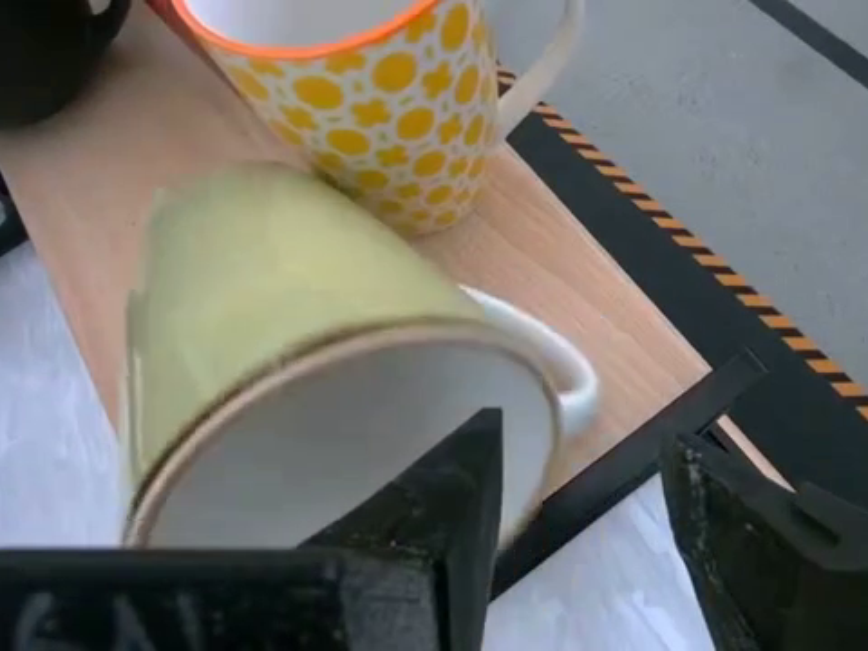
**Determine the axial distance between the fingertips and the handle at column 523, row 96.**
About 13.0 cm.

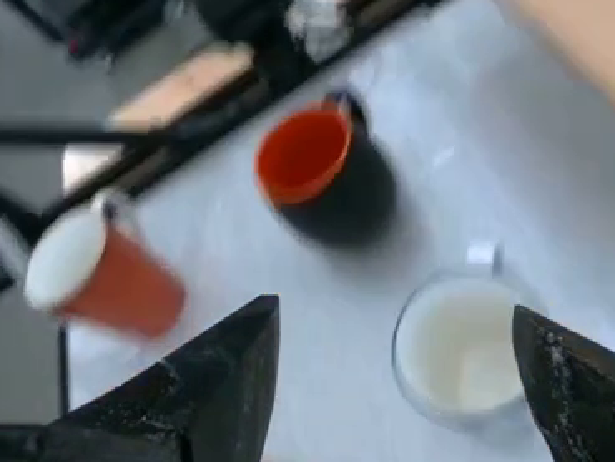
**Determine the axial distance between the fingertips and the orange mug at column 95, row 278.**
About 29.7 cm.

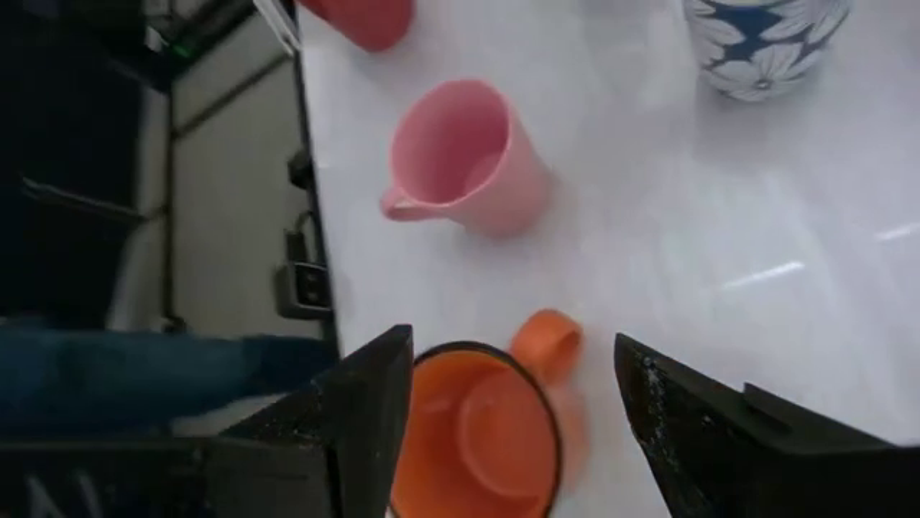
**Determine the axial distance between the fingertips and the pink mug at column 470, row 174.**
About 28.4 cm.

